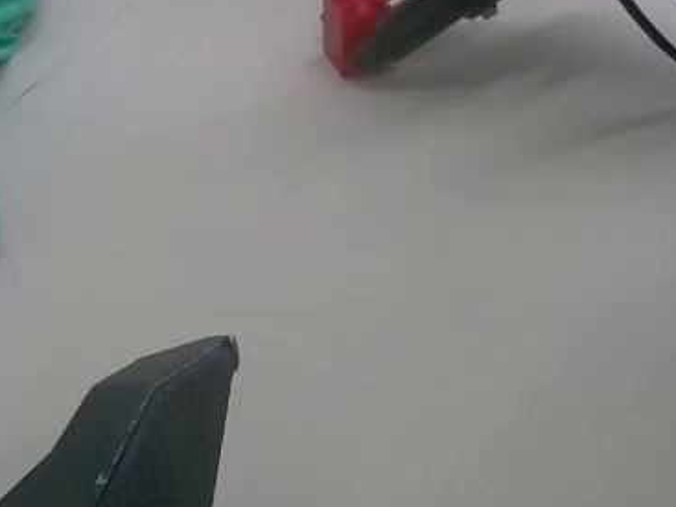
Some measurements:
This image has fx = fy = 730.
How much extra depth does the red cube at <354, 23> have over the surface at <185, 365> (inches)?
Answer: 12.1 inches farther.
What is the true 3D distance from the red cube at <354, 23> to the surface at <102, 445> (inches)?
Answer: ~13.9 inches
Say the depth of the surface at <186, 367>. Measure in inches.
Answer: The camera is 3.4 inches from the surface at <186, 367>.
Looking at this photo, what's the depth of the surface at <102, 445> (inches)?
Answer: I'd say 2.7 inches.
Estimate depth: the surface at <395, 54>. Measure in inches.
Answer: I'd estimate 15.8 inches.
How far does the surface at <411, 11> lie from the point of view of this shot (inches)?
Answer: Maybe 15.2 inches.
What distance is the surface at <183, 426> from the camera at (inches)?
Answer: About 3.2 inches.
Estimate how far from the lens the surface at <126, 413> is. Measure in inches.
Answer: I'd estimate 2.9 inches.
